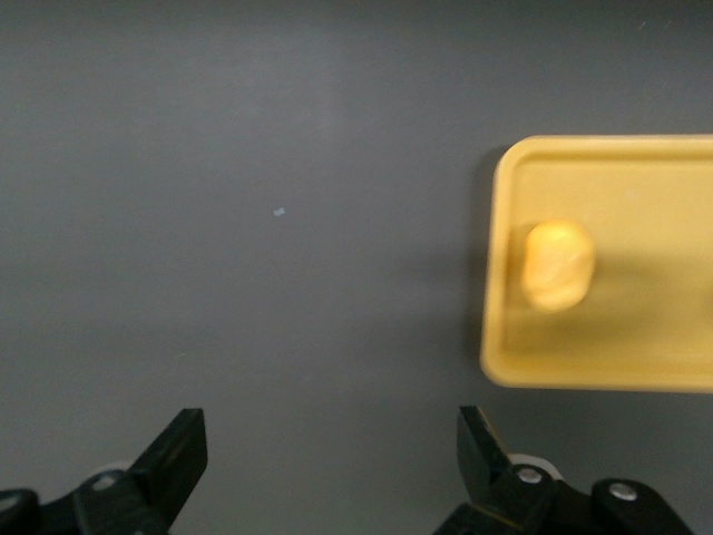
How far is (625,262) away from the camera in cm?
45.7

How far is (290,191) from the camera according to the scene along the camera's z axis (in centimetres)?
46.5

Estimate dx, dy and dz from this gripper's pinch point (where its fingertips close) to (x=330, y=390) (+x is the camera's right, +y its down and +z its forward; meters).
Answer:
(-0.025, 0.081, 0.357)

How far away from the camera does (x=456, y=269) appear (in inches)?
18.65

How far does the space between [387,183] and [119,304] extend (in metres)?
0.347

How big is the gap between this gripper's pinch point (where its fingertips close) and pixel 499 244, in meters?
0.325

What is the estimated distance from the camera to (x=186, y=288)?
50.1 centimetres

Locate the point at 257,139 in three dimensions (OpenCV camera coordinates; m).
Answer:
(-0.108, -0.139, 0.454)

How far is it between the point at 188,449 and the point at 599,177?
0.452 meters

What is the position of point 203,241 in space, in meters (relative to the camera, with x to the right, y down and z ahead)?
(-0.177, -0.035, 0.486)

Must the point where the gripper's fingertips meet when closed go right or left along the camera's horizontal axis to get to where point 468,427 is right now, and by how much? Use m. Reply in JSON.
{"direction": "right", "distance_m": 0.044}

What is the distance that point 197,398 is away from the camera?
1.761 ft

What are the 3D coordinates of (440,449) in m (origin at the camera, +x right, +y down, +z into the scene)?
(0.099, 0.219, 0.531)

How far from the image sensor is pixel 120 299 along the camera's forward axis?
0.510 m

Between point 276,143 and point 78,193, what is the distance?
0.236 meters

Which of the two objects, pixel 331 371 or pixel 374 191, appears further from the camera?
pixel 331 371

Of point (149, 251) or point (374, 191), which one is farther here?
point (149, 251)

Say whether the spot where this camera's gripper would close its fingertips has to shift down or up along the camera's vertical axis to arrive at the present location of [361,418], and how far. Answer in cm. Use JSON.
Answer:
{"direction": "down", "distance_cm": 11.7}

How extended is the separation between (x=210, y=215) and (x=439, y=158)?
0.256 meters

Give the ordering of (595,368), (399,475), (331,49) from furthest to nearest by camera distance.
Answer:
(399,475), (595,368), (331,49)

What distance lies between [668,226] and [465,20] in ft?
0.971

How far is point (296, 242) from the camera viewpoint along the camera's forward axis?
1.569ft

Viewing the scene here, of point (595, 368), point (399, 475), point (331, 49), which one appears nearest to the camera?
point (331, 49)

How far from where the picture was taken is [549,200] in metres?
0.446

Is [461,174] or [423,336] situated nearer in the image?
[461,174]

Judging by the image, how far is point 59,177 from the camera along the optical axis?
479 mm

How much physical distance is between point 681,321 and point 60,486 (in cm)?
80.7
